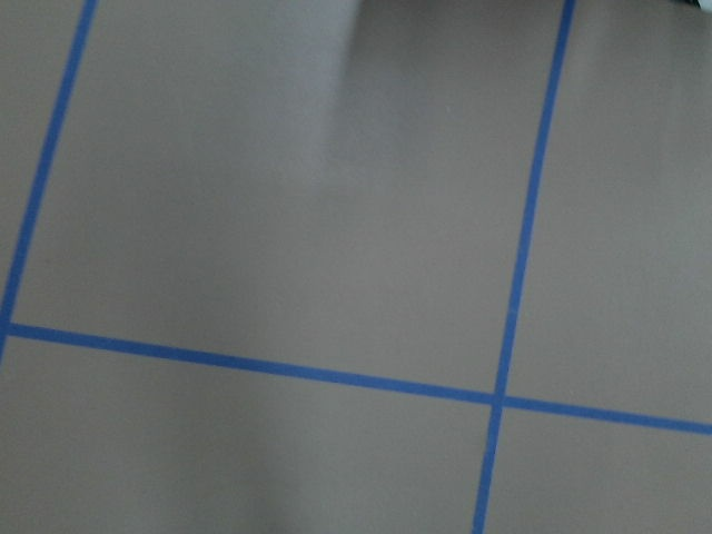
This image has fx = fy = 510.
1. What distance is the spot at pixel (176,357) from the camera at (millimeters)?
Its depth is about 415 millimeters.
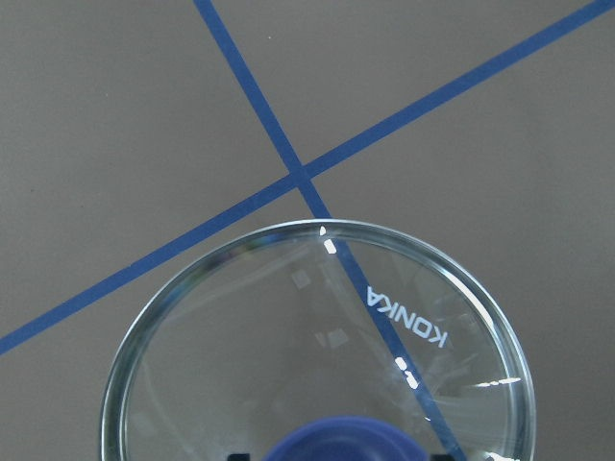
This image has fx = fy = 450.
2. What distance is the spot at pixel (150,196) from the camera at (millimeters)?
Its depth is about 302 millimeters.
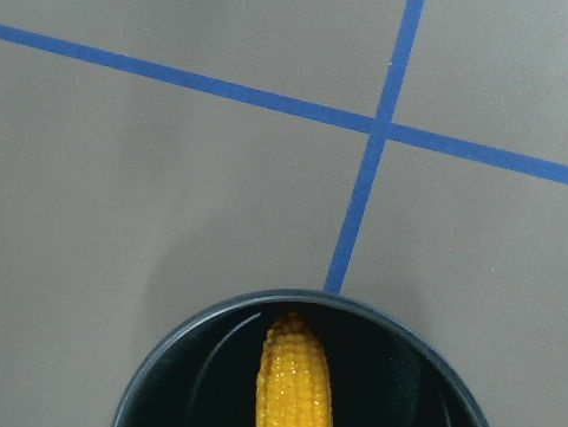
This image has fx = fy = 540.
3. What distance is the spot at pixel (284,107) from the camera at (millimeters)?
Its depth is about 334 millimeters.
